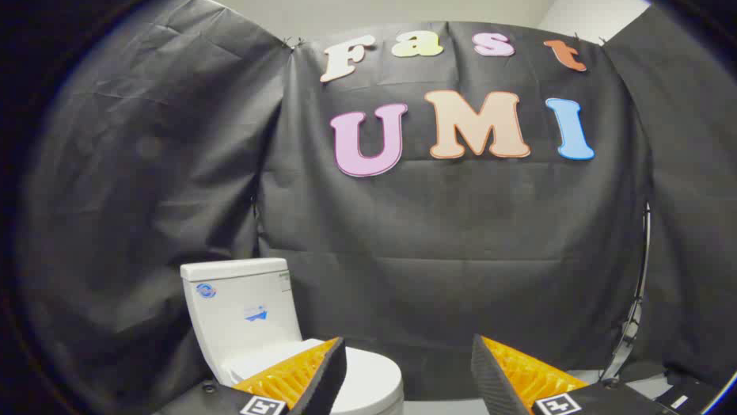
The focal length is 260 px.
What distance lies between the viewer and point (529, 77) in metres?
0.747

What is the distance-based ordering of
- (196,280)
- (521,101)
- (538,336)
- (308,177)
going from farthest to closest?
(308,177), (521,101), (538,336), (196,280)

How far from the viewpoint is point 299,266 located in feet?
3.206

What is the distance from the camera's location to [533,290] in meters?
0.668

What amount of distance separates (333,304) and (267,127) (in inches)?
35.05

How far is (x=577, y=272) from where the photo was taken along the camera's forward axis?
62.5 cm

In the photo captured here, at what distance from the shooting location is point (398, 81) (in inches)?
35.50

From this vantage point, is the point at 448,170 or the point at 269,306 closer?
the point at 269,306

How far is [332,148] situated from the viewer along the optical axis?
98.3cm

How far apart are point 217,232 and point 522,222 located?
104.7 centimetres

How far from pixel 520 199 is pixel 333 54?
110.4 centimetres

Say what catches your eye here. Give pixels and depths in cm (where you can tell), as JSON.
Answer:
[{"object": "curved pole", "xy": [639, 295]}, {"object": "small white toilet", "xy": [274, 342], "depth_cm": 66.4}]

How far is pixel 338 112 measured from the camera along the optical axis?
0.989 metres

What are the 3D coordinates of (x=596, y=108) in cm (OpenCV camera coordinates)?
(84.4, -50.9, 64.9)

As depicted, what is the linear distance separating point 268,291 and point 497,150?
0.886 metres

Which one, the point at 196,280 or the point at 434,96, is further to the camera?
the point at 434,96

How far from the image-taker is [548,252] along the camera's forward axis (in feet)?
2.196

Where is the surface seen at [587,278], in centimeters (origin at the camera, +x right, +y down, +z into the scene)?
(73.0, 25.0, 60.9)
